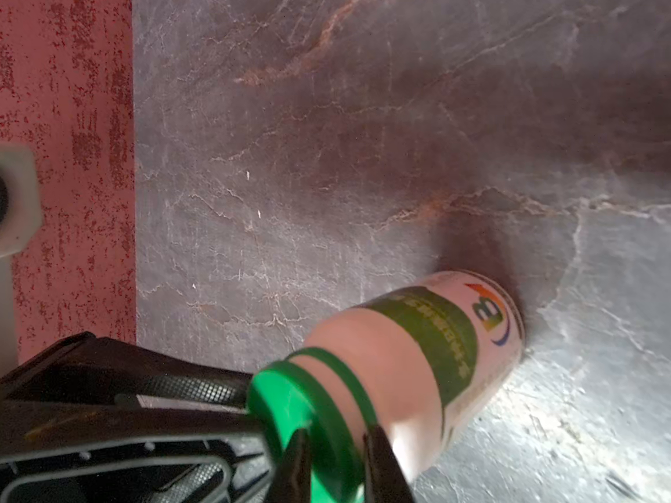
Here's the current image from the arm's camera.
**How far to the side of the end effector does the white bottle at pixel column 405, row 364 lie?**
2.2 centimeters right.

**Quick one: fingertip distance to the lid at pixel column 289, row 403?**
1.5 centimeters.

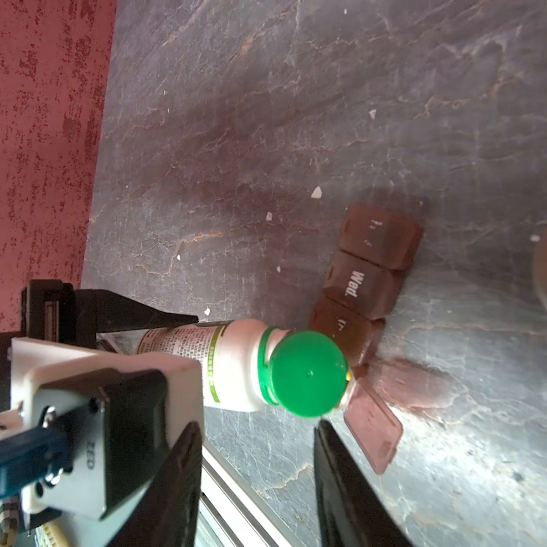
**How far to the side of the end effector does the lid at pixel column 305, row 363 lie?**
2.7 centimeters right.

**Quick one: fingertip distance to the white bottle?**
6.9 centimeters.

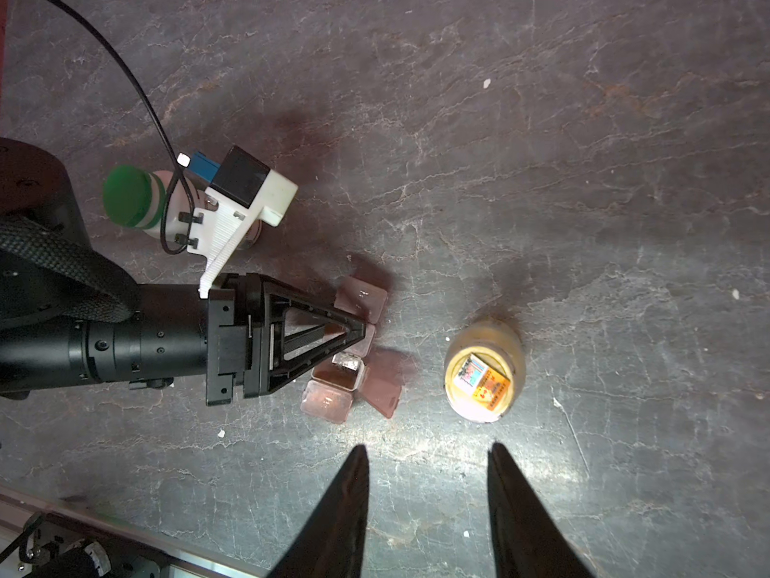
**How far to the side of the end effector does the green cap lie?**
20.4 centimeters left.

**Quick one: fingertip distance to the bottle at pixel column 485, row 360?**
8.7 centimeters.

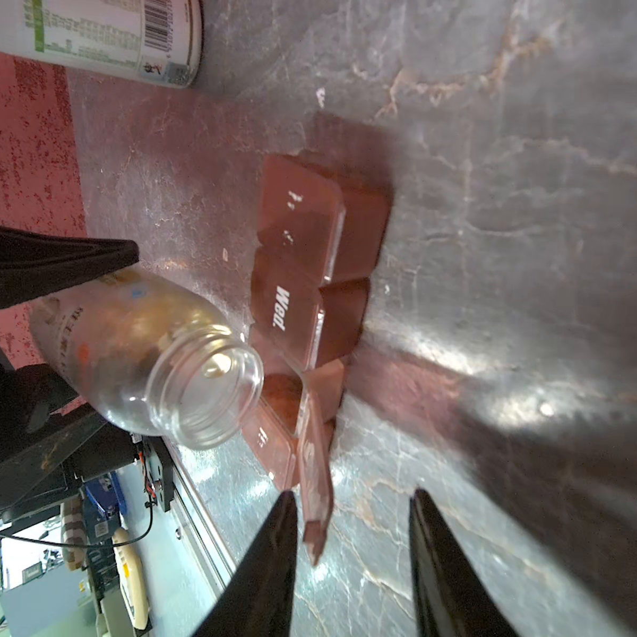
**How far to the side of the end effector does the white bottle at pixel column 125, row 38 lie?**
9.6 centimeters left.

